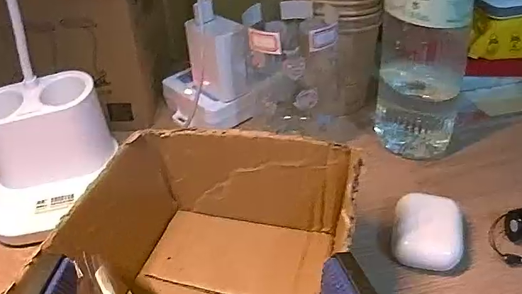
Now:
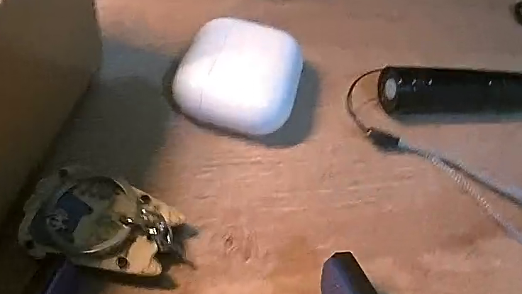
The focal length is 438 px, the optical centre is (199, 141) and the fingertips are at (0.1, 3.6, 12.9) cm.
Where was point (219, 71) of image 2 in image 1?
[421, 236]
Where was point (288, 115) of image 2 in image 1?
[461, 256]
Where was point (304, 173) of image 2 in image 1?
[472, 289]
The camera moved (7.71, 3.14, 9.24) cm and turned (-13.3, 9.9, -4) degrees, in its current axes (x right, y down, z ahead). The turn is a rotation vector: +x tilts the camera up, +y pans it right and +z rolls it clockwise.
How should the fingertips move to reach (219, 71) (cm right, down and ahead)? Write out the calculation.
In image 1: (421, 236)
Lens distortion: too large to triangulate
Depth by eye ~ 15.3 cm
Right of the camera = (x - centre x) * depth / focal length = (219 - 199) * 15.3 / 438 = 0.7 cm
Down from the camera = (y - centre y) * depth / focal length = (71 - 141) * 15.3 / 438 = -2.4 cm
From the fingertips = (right, down, depth) - fingertips = (0.7, -2.4, 15.3) - (0.1, 3.6, 12.9) = (0.6, -6.0, 2.4) cm
Between the fingers? no
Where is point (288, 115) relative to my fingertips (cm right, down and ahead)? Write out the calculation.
In image 1: (461, 256)
Lens distortion: too large to triangulate
Depth by eye ~ 15.5 cm
Right of the camera = (x - centre x) * depth / focal length = (288 - 199) * 15.5 / 438 = 3.1 cm
Down from the camera = (y - centre y) * depth / focal length = (115 - 141) * 15.5 / 438 = -0.9 cm
From the fingertips = (right, down, depth) - fingertips = (3.1, -0.9, 15.5) - (0.1, 3.6, 12.9) = (3.0, -4.5, 2.6) cm
Between the fingers? no
